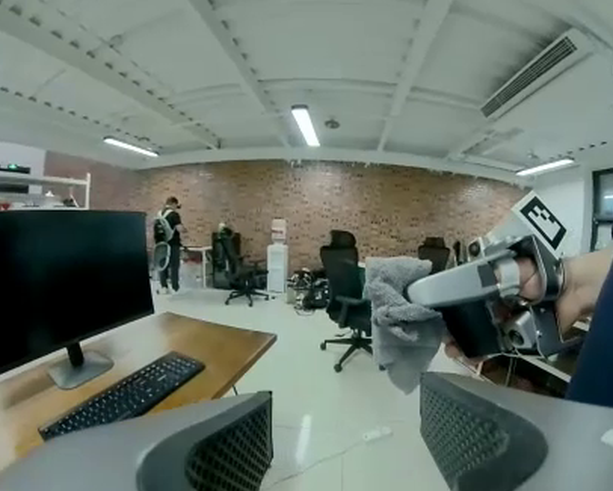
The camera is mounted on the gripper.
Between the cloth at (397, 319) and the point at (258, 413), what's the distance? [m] I get 0.130 m.
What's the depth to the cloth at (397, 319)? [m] 0.165 m, roughly.
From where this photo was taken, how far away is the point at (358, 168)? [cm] Its depth is about 414.5 cm.
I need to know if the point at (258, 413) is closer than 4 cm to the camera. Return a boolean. False
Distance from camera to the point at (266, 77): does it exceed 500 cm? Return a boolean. False
